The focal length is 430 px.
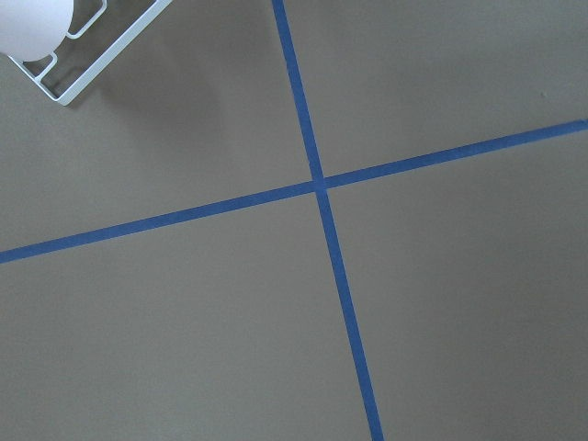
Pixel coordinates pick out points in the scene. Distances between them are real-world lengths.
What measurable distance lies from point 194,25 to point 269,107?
3.93 inches

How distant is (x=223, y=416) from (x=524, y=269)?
0.936ft

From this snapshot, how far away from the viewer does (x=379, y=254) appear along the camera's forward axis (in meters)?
0.367

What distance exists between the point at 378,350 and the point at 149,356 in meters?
0.197

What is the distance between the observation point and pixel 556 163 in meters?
0.365

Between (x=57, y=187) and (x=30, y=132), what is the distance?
0.182 ft

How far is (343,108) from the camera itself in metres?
0.371

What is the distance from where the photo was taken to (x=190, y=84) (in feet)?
1.232

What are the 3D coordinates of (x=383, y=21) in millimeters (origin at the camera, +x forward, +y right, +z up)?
(373, 78, 176)

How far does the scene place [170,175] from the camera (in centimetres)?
37.4

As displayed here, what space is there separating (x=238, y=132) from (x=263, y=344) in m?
0.185

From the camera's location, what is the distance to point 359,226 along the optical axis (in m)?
0.368

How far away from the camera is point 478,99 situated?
36.8cm

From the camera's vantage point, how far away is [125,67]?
0.378 m

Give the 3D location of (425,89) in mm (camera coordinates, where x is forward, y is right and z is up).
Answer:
(370, 114, 116)

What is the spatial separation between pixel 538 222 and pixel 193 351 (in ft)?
1.035

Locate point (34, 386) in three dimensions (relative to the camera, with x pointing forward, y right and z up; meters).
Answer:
(0.371, -0.227, -0.143)

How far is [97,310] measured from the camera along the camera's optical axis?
37.2cm
